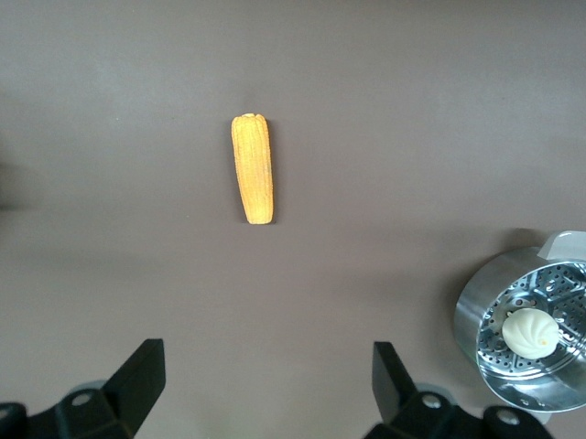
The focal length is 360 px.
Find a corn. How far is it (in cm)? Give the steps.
Pixel: (249, 127)
Endpoints: (247, 113), (260, 223)
Size in pixels = sqrt((260 - 247)^2 + (223 - 113)^2) = 111 px
Real size ≈ 15.5 cm
Distance from the camera = focal length * real size / size in pixels = 360 * 15.5 / 111 = 50.3 cm
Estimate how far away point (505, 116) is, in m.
0.512
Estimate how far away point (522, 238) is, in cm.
55.1
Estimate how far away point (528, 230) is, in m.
0.548
